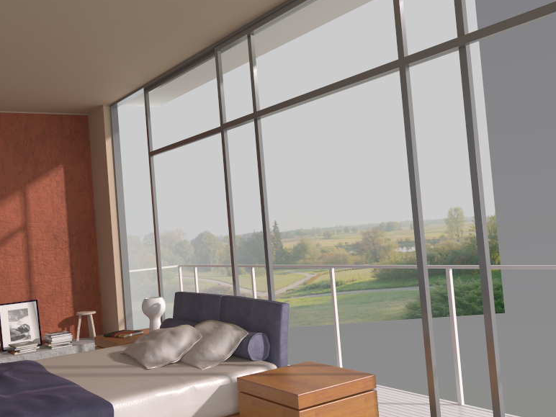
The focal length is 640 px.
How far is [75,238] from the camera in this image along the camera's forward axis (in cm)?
815

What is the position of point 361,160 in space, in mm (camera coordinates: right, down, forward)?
(3201, -1816, 24444)

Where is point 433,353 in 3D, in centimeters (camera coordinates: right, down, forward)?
(92, 87, 383)

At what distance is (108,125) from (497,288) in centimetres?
1943

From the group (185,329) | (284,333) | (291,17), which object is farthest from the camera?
(291,17)

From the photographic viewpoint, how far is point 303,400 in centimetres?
341

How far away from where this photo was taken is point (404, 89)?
389cm

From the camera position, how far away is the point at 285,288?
2456cm

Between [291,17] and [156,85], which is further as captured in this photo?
[156,85]

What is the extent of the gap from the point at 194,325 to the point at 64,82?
316 centimetres

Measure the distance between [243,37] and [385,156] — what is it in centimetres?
1950

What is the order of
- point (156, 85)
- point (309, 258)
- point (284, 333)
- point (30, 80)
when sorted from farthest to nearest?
point (309, 258), point (156, 85), point (30, 80), point (284, 333)

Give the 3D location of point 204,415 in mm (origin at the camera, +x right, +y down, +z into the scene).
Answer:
(-447, 1254, 3863)

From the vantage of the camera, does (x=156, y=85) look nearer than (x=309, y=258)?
Yes

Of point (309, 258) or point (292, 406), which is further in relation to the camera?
point (309, 258)

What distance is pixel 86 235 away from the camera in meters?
8.23

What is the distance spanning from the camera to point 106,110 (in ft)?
25.9

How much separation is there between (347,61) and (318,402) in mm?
22305

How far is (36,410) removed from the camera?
3.36m

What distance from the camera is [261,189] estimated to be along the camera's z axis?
5308mm

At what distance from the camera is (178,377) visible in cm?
401

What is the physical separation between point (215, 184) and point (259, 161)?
19.7 m

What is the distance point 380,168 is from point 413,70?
12.9 feet
